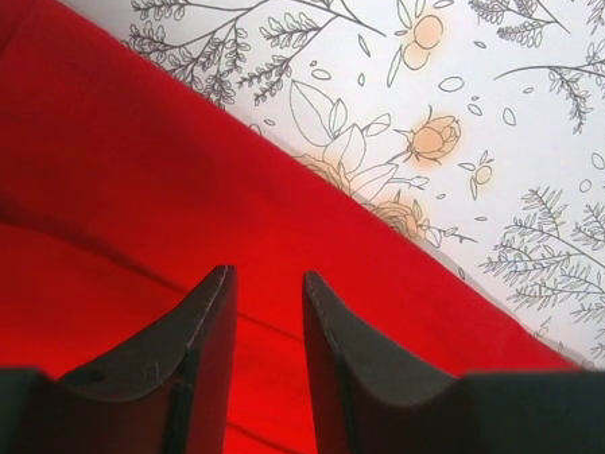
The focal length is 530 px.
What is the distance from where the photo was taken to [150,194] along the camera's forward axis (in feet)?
0.520

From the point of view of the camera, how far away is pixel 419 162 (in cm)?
19.4

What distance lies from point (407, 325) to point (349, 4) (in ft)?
0.432

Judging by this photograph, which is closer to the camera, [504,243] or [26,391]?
[26,391]

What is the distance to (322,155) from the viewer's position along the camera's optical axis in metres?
0.179

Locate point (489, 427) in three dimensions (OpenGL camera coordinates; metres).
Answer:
(0.011, -0.012, -0.032)

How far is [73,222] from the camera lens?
155mm

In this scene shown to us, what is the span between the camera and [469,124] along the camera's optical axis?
193 mm

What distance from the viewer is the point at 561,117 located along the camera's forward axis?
0.677 feet

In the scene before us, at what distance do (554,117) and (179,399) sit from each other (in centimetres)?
19.2

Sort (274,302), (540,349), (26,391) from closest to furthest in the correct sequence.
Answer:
(26,391)
(274,302)
(540,349)

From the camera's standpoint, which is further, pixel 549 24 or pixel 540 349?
pixel 540 349

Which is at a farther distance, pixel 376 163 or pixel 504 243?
pixel 504 243

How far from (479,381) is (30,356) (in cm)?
17.1

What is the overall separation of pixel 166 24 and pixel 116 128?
1.24 inches

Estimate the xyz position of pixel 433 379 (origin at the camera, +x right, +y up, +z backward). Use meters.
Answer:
(0.018, -0.021, -0.075)

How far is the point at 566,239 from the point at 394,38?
134 mm

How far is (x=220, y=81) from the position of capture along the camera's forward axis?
0.506 feet

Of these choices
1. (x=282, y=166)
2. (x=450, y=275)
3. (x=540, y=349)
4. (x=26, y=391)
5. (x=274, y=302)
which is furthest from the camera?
(x=540, y=349)

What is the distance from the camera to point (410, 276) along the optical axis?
0.702ft

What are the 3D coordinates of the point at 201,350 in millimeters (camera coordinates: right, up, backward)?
(-17, -20, -86)

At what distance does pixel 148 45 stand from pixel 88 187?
0.045 meters

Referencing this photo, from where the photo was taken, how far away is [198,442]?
76 mm
